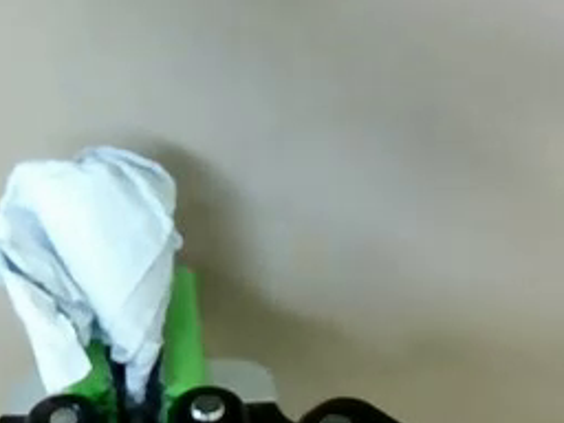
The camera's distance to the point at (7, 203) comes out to 14 centimetres.
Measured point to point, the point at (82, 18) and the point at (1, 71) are 2 centimetres apart.
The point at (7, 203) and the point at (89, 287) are 2 centimetres apart.
